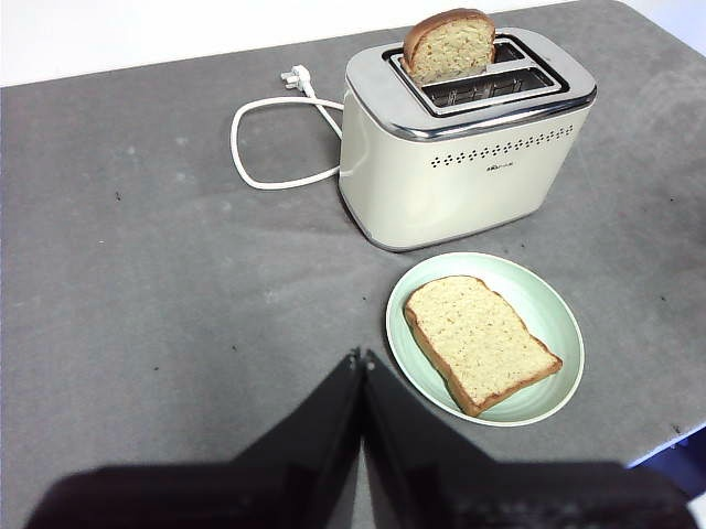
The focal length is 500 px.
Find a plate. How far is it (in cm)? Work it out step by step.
Position in the image: (545, 313)
Edge pixels: (392, 293), (577, 385)
Size in the image = sqrt((577 - 392)^2 + (385 - 293)^2) = 207 px
Physical size ≈ 19.5 cm
Distance = focal length * physical size / size in the image = 500 * 19.5 / 207 = 47.1 cm
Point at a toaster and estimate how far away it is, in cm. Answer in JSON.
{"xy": [455, 159], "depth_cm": 47.7}
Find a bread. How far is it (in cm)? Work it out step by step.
Position in the image: (467, 330)
Edge pixels: (441, 278), (515, 392)
Size in the image = sqrt((515 - 441)^2 + (392 - 278)^2) = 136 px
Physical size ≈ 13.7 cm
Distance = focal length * physical size / size in the image = 500 * 13.7 / 136 = 50.4 cm
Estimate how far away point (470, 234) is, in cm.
60.3
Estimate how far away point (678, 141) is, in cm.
76.3
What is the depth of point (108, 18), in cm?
71.1
